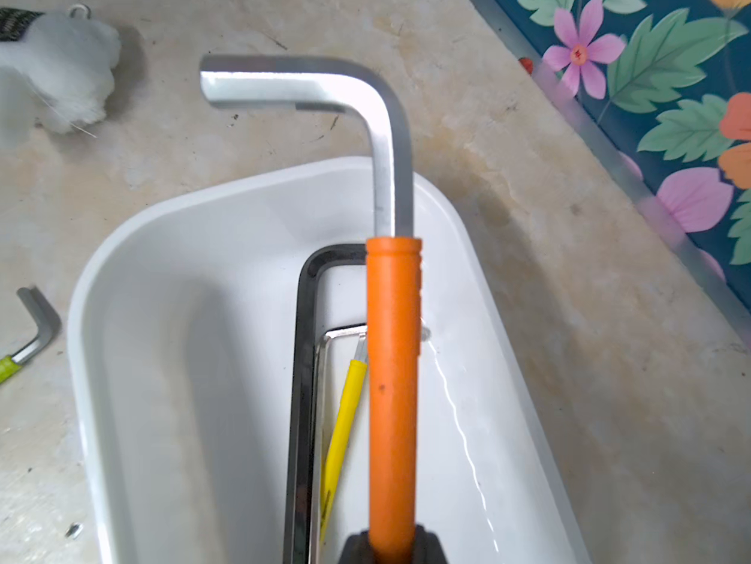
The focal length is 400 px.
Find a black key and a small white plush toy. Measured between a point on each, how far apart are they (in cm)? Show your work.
Black key: pixel (302, 411), depth ≈ 20.7 cm
Small white plush toy: pixel (29, 68), depth ≈ 20.3 cm
Difference across the image ≈ 21.2 cm
Depth difference = 20.7 - 20.3 = 0.4 cm
Distance = √(difference across the image² + depth difference²) = √(21.2² + 0.4²) = 21.2 cm
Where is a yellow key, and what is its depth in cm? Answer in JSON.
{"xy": [340, 436], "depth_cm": 20.7}
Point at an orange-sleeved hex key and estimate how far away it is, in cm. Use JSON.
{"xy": [391, 379], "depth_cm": 7.7}
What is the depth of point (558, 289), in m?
0.25
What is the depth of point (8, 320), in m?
0.21
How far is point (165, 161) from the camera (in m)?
0.24
